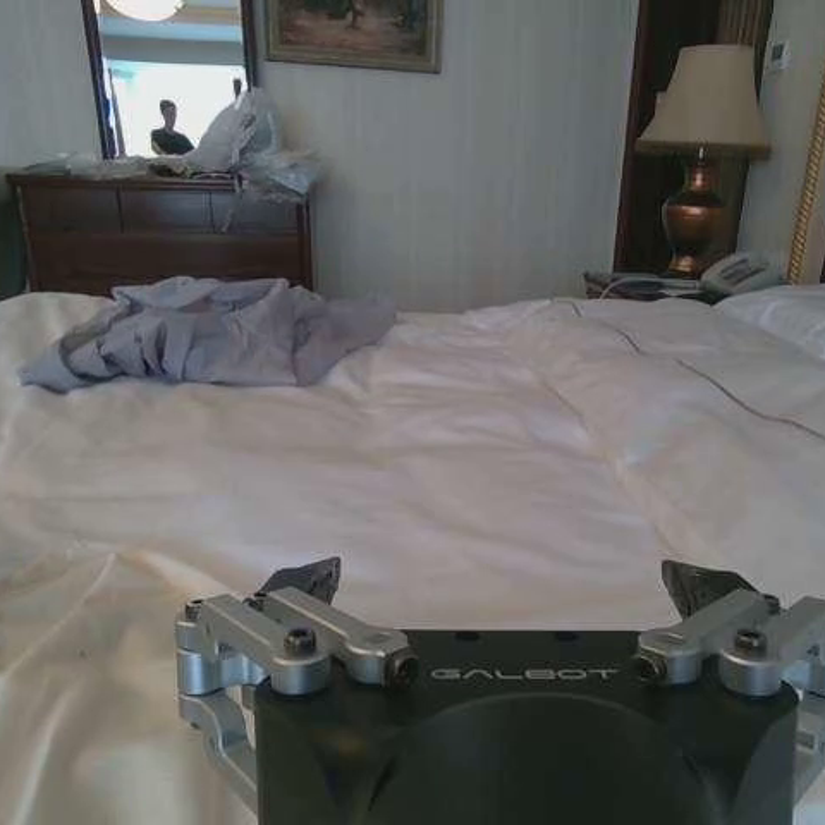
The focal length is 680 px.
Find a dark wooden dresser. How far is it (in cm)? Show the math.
Location: (100, 236)
Edges: (24, 235), (310, 235)
Span in the image = 310 - 24 = 286 px
Physical span ≈ 113.5 cm
Distance from the camera = focal length * physical span / span in the image = 680 * 113.5 / 286 = 269.9 cm
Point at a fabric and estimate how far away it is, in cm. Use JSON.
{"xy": [248, 334], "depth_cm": 104.3}
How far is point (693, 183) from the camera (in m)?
2.254
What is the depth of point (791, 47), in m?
2.109
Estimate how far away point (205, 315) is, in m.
1.022
